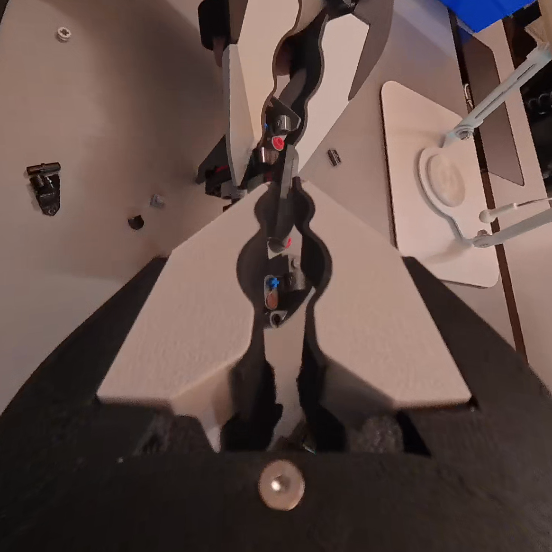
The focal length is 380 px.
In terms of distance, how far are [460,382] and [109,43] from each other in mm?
291

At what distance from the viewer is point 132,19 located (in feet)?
0.842

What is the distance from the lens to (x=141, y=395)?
6.8cm

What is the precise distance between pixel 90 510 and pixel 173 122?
256mm

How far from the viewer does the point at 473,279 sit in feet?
1.339

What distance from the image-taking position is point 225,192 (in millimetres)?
204

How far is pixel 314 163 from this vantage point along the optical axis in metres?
0.327

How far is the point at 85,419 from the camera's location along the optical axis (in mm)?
65

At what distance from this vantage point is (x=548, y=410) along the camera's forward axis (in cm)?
6.5

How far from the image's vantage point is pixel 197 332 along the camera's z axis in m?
0.078

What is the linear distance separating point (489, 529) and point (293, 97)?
0.203m

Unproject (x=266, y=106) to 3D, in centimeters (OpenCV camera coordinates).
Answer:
(-0.4, -8.1, 17.0)

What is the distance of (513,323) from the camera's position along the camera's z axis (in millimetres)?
439

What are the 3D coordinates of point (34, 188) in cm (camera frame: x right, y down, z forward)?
(-13.1, -5.0, 20.8)

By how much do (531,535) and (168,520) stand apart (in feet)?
0.142

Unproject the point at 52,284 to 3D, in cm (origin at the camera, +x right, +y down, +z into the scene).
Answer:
(-11.9, 0.2, 21.1)
